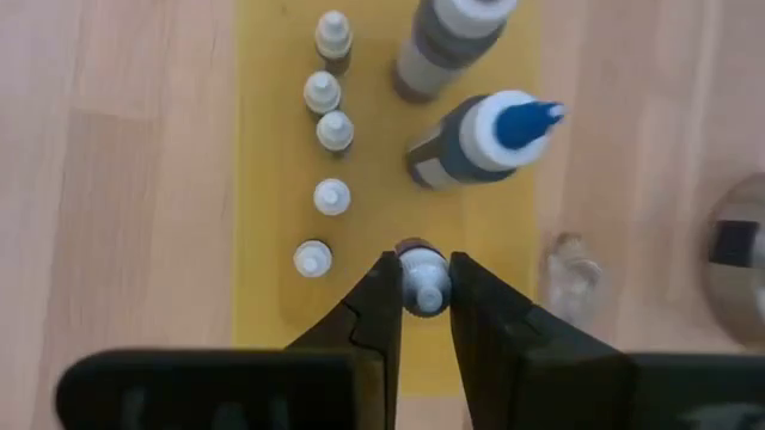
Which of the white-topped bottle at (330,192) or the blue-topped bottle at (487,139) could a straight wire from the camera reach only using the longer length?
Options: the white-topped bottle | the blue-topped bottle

the white-topped bottle

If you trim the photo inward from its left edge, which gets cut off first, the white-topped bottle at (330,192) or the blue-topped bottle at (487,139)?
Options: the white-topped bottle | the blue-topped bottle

the white-topped bottle

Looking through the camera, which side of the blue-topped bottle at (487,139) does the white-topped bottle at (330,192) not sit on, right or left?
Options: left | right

right

